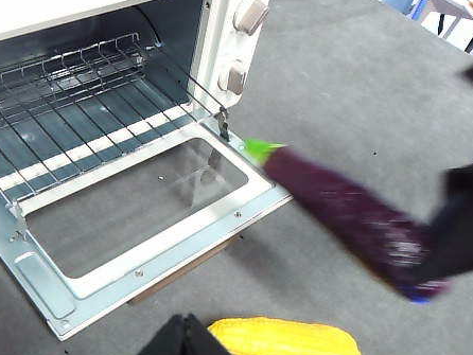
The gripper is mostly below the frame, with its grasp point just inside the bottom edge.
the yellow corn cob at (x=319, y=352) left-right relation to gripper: right
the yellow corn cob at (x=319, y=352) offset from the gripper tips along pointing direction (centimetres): 23.7
